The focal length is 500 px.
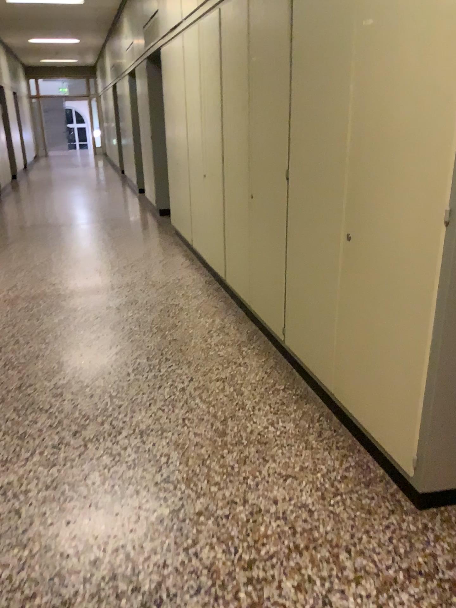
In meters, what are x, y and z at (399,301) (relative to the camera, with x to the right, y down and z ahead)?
(0.62, 0.02, 1.83)

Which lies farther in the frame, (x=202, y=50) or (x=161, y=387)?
(x=202, y=50)

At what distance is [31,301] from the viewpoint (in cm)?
423

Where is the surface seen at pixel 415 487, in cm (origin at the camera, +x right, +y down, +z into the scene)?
(70, 70, 187)

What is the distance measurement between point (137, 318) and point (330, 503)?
224 centimetres

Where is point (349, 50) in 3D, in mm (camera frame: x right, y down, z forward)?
(489, -991, 2018)

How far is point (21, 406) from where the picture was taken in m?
2.74

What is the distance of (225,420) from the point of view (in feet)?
8.41

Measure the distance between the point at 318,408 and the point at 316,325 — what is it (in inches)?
17.3

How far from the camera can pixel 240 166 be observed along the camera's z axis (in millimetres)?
3498

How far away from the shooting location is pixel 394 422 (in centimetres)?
197

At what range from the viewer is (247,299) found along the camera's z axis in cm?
366

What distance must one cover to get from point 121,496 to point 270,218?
5.63 ft

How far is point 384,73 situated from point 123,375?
213cm

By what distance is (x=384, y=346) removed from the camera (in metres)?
1.96

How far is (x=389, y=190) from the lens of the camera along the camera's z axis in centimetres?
181

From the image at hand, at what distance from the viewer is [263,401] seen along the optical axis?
272cm

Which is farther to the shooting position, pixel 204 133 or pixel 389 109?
pixel 204 133

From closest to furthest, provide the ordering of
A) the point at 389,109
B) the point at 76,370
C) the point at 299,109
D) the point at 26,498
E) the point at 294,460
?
the point at 389,109 < the point at 26,498 < the point at 294,460 < the point at 299,109 < the point at 76,370

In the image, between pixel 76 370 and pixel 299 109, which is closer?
pixel 299 109

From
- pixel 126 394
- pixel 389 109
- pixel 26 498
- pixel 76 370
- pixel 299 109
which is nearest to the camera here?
pixel 389 109

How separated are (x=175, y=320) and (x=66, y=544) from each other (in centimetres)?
208

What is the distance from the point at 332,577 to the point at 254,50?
2.77 meters
